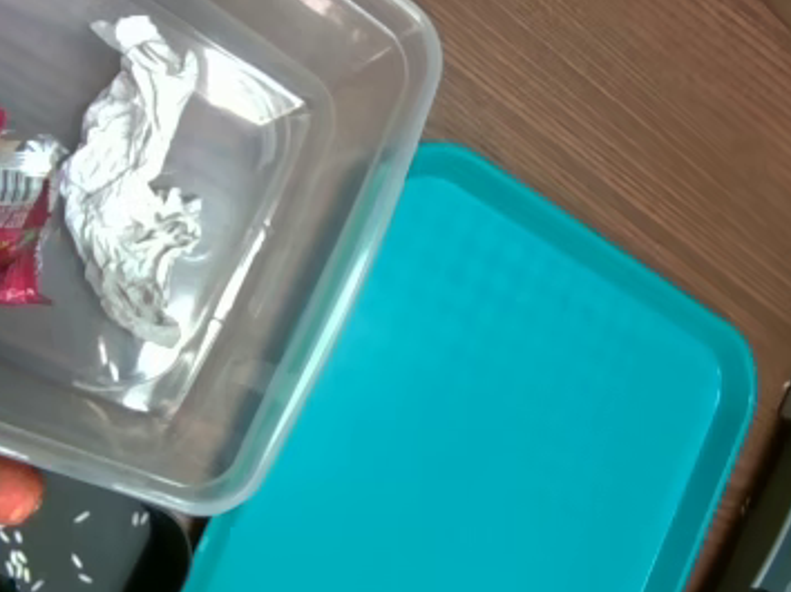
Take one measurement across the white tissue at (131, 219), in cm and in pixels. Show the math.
True span ≈ 11.8 cm
Opposite edges: (131, 18), (131, 331)
Span in pixels = 331 - 18 = 313 px
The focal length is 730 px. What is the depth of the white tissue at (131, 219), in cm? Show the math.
Depth = focal length × true span / span in pixels = 730 × 11.8 / 313 = 27.5 cm
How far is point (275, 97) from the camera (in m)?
0.33
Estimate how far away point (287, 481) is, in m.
0.35
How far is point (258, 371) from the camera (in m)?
0.28
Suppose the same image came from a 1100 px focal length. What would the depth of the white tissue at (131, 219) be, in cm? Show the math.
Depth = focal length × true span / span in pixels = 1100 × 11.8 / 313 = 41.5 cm
